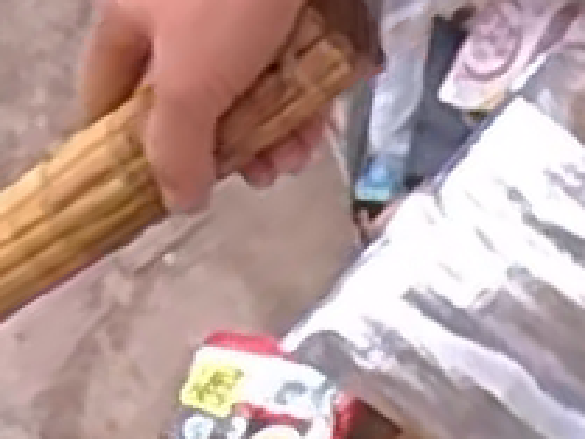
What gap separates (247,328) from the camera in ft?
3.75

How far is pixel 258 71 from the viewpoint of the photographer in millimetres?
527

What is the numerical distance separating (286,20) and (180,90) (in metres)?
0.04

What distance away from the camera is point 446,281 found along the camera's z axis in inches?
40.75

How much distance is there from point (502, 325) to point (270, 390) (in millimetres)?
159

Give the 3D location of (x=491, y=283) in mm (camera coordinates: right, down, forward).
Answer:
(118, 39, 1031)

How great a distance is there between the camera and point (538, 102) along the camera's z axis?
3.475ft

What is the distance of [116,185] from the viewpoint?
0.58 m

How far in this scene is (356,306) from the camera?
1050 mm

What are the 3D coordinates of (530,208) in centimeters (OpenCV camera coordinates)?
(14.3, -0.7, 103.9)

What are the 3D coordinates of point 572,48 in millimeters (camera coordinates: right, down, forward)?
(186, -114, 1142)

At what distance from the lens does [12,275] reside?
2.053 feet

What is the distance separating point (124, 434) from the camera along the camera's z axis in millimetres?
1136

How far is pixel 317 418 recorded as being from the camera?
108.4cm
